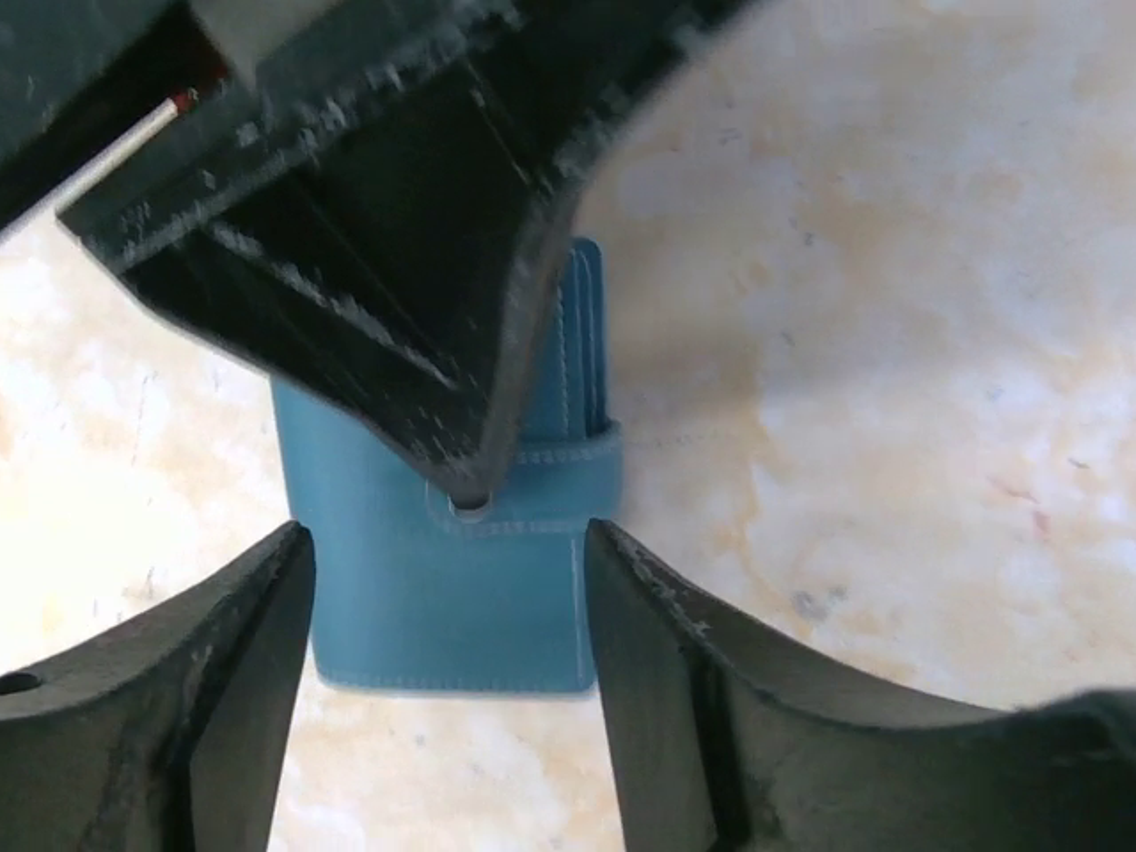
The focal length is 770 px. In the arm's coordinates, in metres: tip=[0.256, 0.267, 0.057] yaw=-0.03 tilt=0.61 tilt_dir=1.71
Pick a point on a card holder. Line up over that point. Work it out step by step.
Card holder: pixel (449, 613)
Spot straight below the gripper: (472, 465)
Error right in the picture ≈ -0.002 m
Error up in the picture ≈ -0.028 m
Picture right, in the arm's axes = (cos(yaw), sin(yaw)) = (cos(-0.03), sin(-0.03)) = (1.000, -0.030)
Picture up, in the arm's axes = (-sin(yaw), cos(yaw)) = (0.030, 1.000)
Move = error right * picture right + error up * picture up = -0.002 * (1.000, -0.030) + (-0.028) * (0.030, 1.000) = (-0.003, -0.028) m
New position = tip + move = (0.256, 0.267) + (-0.003, -0.028) = (0.253, 0.239) m
Length of the move = sqrt((-0.003)^2 + (-0.028)^2) = 0.028 m
Already lined up (within 0.02 m)? 0.028 >= 0.02, so no
